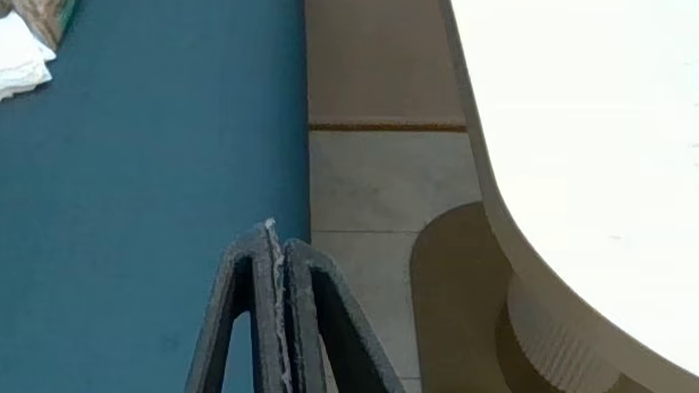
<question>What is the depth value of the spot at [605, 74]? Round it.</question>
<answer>46cm</answer>
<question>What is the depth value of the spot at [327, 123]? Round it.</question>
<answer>170cm</answer>
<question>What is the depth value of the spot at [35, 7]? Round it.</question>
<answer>97cm</answer>
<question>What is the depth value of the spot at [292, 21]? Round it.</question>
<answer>111cm</answer>
